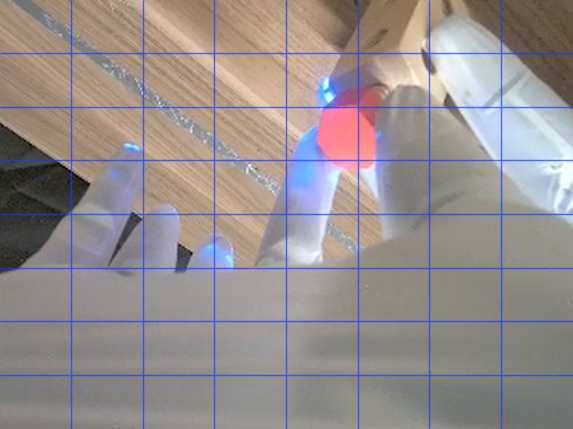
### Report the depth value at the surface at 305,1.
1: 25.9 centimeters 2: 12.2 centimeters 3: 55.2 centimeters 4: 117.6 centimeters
1

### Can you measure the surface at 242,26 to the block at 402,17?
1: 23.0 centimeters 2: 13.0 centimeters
2

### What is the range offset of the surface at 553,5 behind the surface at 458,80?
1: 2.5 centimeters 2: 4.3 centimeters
2

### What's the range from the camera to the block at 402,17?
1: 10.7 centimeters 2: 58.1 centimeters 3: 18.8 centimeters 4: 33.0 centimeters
3

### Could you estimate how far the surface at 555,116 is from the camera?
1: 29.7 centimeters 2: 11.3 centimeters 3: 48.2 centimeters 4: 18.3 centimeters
4

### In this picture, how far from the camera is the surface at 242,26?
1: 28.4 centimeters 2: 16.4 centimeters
1

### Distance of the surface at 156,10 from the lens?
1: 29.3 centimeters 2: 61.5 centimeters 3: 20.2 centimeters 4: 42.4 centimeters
1

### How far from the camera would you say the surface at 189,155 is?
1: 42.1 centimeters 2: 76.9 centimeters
1

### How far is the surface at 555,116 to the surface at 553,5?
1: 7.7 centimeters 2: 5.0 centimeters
1

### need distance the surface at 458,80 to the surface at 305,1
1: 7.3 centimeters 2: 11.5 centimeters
2

